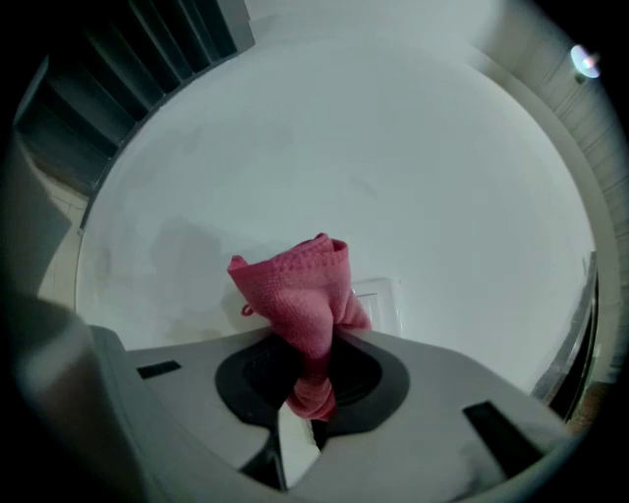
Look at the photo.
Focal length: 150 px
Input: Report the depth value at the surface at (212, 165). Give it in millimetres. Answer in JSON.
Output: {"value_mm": 169}
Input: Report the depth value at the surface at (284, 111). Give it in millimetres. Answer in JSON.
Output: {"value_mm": 176}
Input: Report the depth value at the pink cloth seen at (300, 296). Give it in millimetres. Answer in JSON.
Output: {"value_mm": 76}
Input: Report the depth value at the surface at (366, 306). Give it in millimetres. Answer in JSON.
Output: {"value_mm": 109}
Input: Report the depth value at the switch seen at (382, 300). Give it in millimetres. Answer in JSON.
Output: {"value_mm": 108}
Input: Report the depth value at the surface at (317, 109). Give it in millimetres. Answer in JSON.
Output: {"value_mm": 168}
